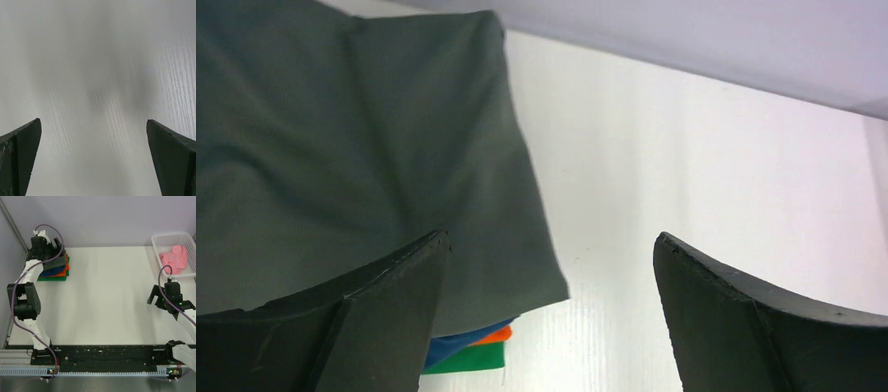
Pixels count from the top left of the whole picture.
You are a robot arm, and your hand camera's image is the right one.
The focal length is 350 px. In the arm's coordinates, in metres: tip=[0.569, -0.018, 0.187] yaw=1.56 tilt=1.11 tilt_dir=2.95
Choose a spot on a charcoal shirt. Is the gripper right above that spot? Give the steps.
Charcoal shirt: pixel (358, 147)
Going straight down, the gripper lands at: (509, 250)
Error right in the image: about -0.088 m
Error up in the image: about 0.056 m
Image right, in the arm's axes = (cos(yaw), sin(yaw)) = (cos(1.56), sin(1.56)) = (0.011, 1.000)
Image up, in the arm's axes = (-sin(yaw), cos(yaw)) = (-1.000, 0.011)
Move = error right * image right + error up * image up = -0.088 * (0.011, 1.000) + 0.056 * (-1.000, 0.011) = (-0.057, -0.087) m
New position = tip + move = (0.569, -0.018) + (-0.057, -0.087) = (0.512, -0.105) m
Distance to move = sqrt((-0.057)^2 + (-0.087)^2) = 0.104 m
Lined up (within 0.02 m)? 0.104 >= 0.02, so no
